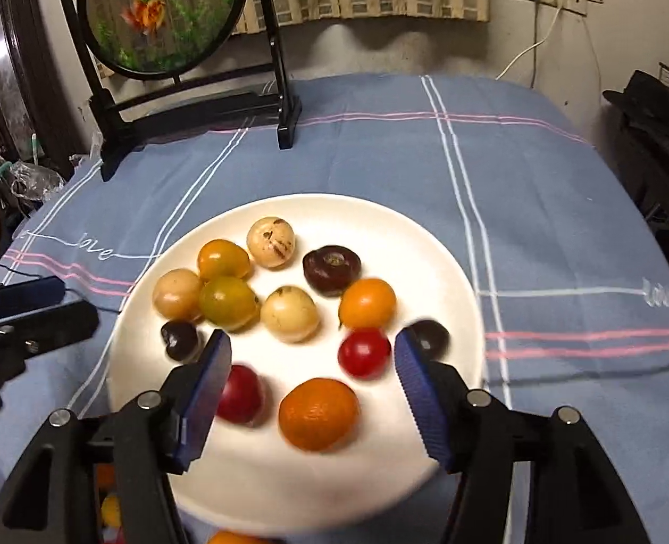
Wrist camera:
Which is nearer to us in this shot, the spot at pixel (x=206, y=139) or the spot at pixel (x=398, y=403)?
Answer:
The spot at pixel (x=398, y=403)
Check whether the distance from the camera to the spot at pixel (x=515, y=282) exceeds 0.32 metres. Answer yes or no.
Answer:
No
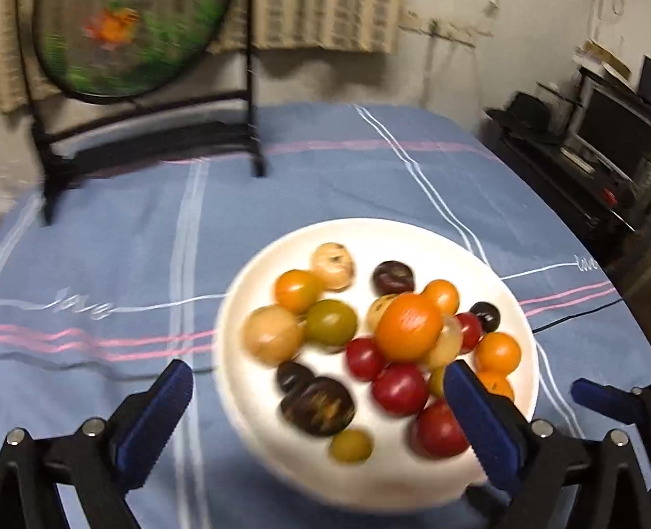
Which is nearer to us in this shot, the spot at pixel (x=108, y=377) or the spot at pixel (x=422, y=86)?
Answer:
The spot at pixel (x=108, y=377)
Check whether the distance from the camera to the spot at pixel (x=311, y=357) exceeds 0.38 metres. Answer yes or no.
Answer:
No
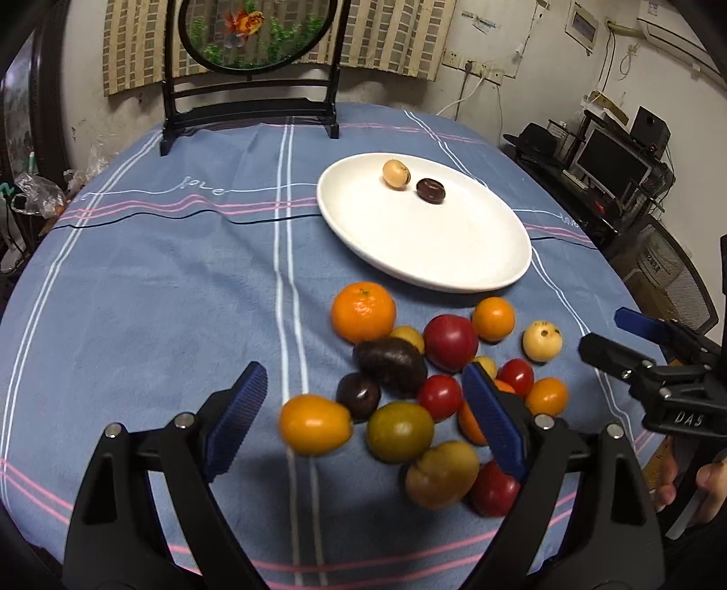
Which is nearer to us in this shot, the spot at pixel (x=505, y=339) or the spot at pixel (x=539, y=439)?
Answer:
The spot at pixel (x=539, y=439)
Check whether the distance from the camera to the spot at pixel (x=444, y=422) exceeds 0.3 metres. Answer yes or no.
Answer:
No
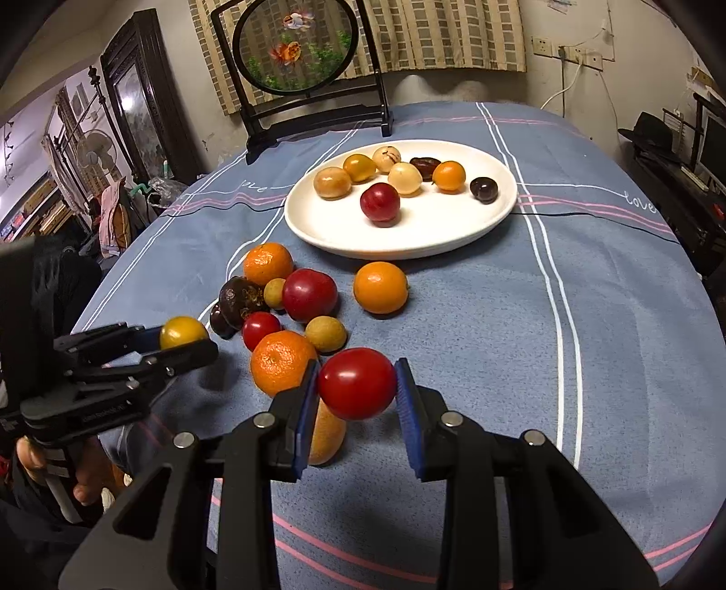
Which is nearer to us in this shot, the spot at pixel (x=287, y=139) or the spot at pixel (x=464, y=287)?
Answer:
The spot at pixel (x=464, y=287)
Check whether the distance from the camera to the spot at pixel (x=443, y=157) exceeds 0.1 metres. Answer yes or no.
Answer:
Yes
